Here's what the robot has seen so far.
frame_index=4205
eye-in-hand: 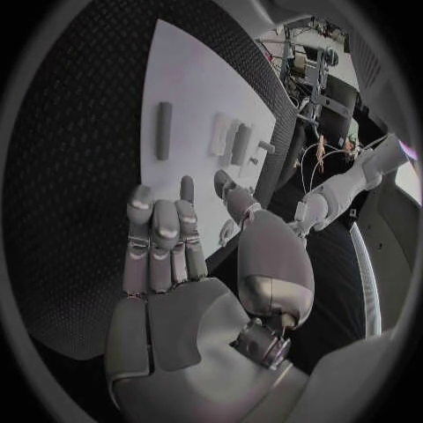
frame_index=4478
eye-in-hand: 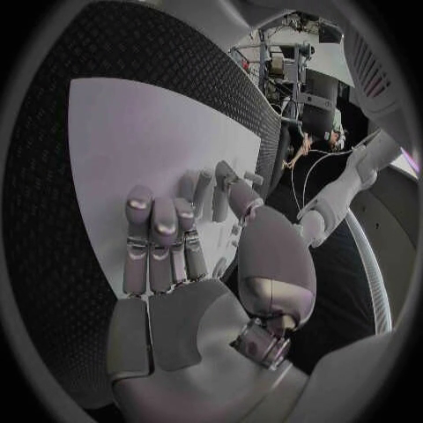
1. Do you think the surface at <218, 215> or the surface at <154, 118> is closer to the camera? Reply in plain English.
The surface at <154, 118> is the nearer one.
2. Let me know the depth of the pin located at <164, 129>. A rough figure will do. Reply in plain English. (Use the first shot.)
I'd estimate 0.11 m.
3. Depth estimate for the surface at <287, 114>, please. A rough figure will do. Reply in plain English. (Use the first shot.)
The depth is 0.35 m.
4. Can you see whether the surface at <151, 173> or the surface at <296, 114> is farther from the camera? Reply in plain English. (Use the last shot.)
It would be the surface at <296, 114>.
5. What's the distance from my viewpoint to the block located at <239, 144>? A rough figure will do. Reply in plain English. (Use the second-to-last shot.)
It's about 0.18 m away.
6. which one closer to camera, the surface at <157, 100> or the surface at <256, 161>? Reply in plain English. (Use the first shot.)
That would be the surface at <157, 100>.
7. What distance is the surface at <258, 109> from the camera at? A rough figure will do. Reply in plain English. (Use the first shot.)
Depth: 0.22 m.
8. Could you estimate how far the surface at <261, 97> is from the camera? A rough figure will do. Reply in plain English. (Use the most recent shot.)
Estimated at 0.24 m.
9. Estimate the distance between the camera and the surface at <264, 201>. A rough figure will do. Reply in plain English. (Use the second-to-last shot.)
I'd estimate 0.60 m.
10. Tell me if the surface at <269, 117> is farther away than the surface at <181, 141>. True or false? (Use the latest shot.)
true
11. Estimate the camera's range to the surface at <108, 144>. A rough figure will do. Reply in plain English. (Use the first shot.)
0.08 m, roughly.
